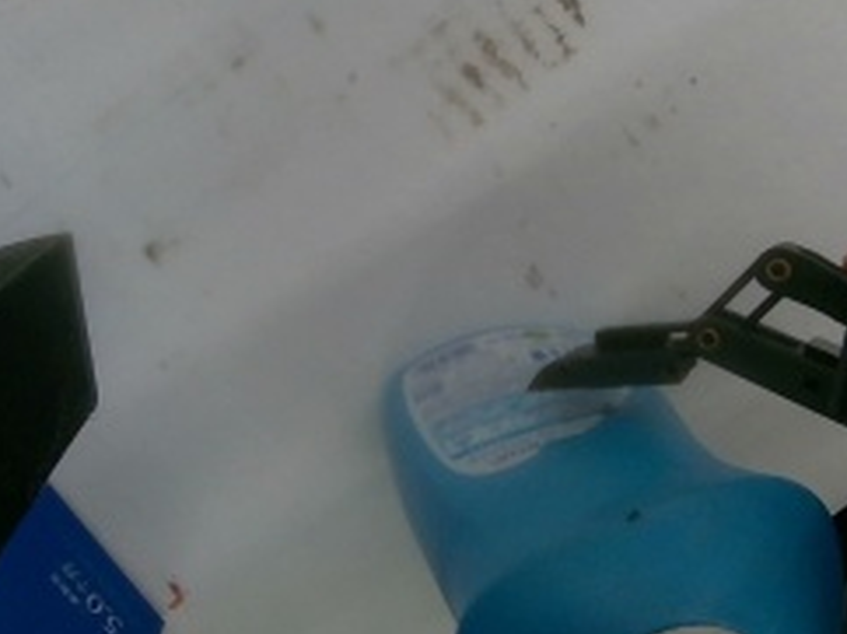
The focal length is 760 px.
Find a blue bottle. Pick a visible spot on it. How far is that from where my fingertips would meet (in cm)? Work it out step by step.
Where the fingertips would meet: at (450, 285), depth ≈ 11.4 cm
Blue bottle: at (603, 541), depth ≈ 14.7 cm
Ahead = object depth - fingertip depth = 14.7 - 11.4 = 3.3 cm
Right of the fingertips ≈ 3.3 cm
Down from the fingertips ≈ 5.2 cm
Distance = sqrt(ahead^2 + right^2 + down^2) = sqrt(3.3^2 + 3.3^2 + 5.2^2) = 7.0 cm
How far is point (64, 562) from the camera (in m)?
0.263
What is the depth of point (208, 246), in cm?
28.1
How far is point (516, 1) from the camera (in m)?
0.282
